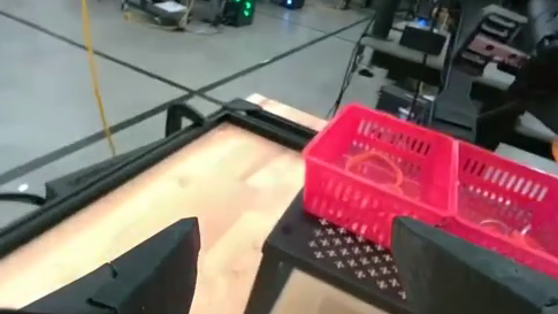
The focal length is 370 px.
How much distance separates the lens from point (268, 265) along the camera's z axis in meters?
0.280

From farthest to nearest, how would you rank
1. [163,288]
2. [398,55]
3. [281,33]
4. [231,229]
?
[281,33] > [398,55] > [231,229] > [163,288]

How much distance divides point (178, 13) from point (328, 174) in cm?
438.0

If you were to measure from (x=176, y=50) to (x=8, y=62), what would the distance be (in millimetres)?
1431

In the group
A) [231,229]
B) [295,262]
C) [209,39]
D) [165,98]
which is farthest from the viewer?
[209,39]

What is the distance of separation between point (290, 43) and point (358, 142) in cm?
451.7

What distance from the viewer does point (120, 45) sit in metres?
3.336

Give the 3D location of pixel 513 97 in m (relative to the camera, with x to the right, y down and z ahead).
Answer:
(0.201, -0.051, 0.326)

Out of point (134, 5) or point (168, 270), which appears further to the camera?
point (134, 5)

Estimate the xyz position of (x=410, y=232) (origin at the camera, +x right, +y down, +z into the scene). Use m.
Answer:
(0.034, 0.020, 0.097)

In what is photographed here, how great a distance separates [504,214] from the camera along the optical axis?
1.218 feet

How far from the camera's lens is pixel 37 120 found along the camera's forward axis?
2051mm

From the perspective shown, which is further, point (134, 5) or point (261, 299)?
point (134, 5)

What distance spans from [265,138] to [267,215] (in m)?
0.214

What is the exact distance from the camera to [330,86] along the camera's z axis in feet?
11.960

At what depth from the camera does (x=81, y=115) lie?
220.6 centimetres

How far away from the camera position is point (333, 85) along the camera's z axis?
369.4 cm

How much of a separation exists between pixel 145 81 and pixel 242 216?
260.2 cm

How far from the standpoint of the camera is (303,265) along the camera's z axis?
0.269m

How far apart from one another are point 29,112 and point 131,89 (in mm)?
716

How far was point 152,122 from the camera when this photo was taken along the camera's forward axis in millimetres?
2325

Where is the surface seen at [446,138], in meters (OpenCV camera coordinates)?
(0.163, -0.018, 0.370)
